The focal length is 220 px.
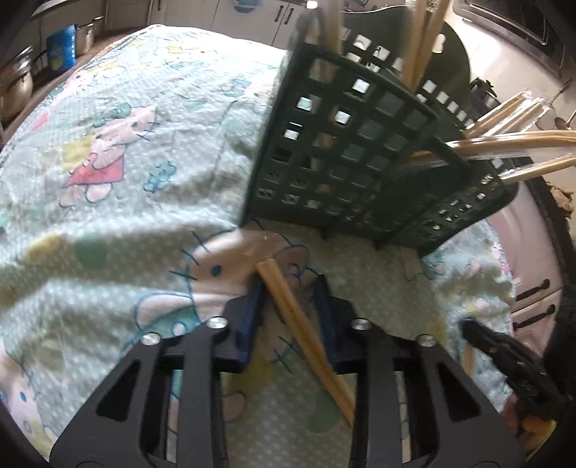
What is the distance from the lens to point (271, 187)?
0.11 m

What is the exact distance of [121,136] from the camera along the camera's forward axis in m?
0.13

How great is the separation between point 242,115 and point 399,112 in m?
0.15

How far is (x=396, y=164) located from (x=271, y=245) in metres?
0.08

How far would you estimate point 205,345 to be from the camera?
6.7cm

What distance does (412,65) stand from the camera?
0.265 feet

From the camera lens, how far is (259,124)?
18.2 cm

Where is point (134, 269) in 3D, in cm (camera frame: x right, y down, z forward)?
(-7.9, 2.1, 9.3)

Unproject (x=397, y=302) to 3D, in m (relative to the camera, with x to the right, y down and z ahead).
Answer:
(0.081, 0.053, 0.142)

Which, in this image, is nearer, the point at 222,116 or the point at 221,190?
the point at 221,190

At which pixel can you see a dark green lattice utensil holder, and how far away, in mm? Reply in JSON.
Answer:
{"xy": [346, 158], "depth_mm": 94}

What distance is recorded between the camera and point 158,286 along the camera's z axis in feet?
0.31

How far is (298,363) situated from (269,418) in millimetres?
35

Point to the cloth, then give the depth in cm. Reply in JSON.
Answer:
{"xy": [108, 173], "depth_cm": 11.1}

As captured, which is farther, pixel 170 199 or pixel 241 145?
pixel 241 145

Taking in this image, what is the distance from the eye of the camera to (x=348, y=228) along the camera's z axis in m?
0.15

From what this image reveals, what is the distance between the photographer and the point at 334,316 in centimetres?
8.6

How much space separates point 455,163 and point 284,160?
0.09 meters

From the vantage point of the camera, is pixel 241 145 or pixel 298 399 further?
pixel 241 145
